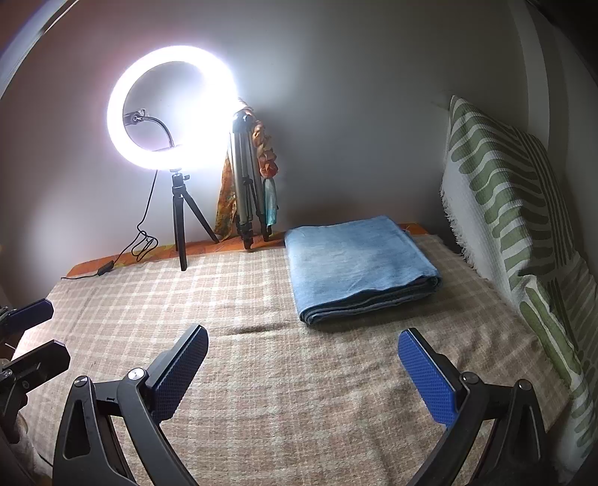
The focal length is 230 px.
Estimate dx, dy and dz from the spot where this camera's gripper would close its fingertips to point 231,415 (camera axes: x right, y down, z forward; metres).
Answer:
(-0.077, 0.138, 0.075)

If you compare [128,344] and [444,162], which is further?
[444,162]

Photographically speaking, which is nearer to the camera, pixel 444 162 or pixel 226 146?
pixel 226 146

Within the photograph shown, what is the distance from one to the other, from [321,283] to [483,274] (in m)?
0.39

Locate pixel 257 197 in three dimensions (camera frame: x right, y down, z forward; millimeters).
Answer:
(-91, -131, 485)

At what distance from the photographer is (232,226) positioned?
55.4cm

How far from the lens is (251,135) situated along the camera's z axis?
39.9 cm

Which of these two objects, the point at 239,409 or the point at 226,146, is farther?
the point at 226,146

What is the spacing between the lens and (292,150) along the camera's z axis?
1.576ft

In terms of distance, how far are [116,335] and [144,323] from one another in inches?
2.47

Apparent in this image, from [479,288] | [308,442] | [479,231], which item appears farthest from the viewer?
[479,231]

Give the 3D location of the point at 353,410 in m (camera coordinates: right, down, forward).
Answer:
(0.060, 0.168, 0.208)

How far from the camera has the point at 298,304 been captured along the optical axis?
329mm

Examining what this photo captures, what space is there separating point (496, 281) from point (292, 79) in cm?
63.1

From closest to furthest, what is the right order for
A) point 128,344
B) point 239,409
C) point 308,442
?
point 308,442, point 239,409, point 128,344

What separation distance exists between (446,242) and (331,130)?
1.474 feet

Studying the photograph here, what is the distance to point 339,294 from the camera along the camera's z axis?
322 millimetres

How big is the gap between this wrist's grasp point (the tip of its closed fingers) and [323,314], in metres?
0.18

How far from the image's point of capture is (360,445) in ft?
0.56

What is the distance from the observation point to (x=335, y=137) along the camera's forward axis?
0.48 m

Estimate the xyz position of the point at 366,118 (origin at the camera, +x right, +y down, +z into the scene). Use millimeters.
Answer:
(158, -330, 455)

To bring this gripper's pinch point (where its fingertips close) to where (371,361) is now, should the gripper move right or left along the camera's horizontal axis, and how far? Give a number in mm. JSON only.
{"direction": "right", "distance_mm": 91}

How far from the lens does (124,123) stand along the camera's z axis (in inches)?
11.59

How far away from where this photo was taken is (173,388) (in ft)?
0.22

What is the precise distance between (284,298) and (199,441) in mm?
253

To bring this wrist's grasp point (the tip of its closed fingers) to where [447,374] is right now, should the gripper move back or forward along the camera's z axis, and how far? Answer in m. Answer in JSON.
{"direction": "back", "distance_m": 0.067}

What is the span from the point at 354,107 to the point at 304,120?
124mm
